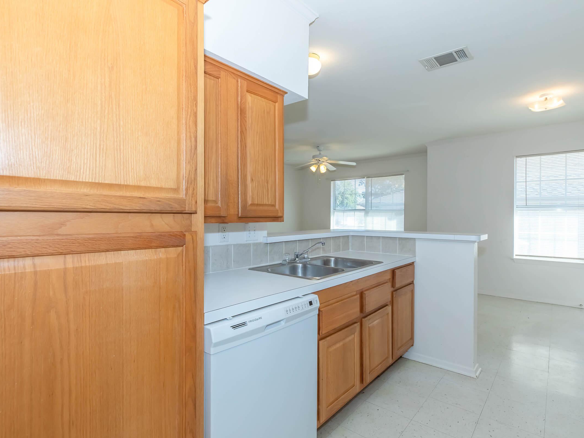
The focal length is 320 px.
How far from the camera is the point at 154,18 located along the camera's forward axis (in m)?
0.97

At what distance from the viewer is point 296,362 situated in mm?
1578

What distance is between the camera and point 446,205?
5.50m

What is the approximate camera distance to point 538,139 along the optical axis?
4583mm

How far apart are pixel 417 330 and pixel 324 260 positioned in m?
1.09

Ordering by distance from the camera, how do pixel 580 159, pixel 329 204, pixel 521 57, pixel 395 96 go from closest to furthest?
pixel 521 57 → pixel 395 96 → pixel 580 159 → pixel 329 204

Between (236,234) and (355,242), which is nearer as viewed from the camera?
(236,234)

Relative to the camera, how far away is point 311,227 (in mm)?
8495

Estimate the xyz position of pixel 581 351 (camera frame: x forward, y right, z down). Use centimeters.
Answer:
(300, 277, 126)

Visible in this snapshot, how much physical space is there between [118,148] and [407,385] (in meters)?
2.55

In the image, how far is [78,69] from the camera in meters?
0.83

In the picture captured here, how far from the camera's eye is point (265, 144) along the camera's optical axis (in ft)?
6.16

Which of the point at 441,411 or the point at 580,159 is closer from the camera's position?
the point at 441,411

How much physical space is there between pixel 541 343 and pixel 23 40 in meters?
4.30

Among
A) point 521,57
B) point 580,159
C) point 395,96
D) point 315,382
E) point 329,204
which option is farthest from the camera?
point 329,204

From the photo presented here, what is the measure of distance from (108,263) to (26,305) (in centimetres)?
19

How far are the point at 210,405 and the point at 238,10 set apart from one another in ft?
5.91

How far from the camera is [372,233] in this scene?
3168mm

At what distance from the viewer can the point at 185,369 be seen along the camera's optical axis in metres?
1.07

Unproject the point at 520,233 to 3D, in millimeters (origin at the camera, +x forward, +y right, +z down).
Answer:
(4810, 3482, 227)

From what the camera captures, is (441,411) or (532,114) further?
(532,114)

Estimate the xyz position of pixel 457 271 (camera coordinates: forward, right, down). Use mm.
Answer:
(2674, 1395, 438)

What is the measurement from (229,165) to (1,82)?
3.26 feet
